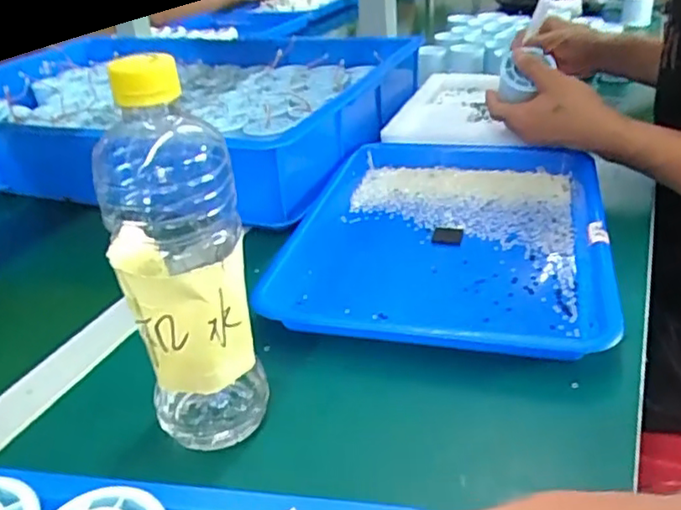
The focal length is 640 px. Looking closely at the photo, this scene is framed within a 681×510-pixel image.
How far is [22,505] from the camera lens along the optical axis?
280 mm

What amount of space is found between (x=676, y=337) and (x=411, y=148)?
0.323 metres

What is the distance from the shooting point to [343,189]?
646mm

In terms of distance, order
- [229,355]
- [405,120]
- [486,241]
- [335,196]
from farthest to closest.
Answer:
[405,120] → [335,196] → [486,241] → [229,355]

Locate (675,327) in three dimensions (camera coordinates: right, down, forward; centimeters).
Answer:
(32.6, 7.1, 62.1)

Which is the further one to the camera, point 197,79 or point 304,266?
point 197,79

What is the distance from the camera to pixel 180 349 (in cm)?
33.4

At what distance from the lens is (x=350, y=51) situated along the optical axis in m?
0.831

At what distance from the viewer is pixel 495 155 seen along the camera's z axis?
0.667 m

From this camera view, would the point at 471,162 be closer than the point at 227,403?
No

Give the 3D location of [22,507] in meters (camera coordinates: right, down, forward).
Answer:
(-0.140, 0.111, 0.279)

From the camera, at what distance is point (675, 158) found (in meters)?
0.537

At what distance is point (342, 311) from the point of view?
1.591 feet

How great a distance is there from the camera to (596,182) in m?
0.594

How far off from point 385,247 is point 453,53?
1.782ft

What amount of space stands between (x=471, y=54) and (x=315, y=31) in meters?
0.528

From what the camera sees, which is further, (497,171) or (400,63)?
(400,63)

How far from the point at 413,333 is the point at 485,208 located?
0.224 m

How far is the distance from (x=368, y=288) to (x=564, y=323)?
0.482ft

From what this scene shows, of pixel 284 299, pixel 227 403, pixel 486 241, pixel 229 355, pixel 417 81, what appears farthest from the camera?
pixel 417 81

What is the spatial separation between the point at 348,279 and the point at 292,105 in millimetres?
291

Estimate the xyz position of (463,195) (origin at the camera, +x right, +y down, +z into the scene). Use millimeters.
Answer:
(122, -59, 631)

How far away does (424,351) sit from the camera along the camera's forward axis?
44.1 centimetres
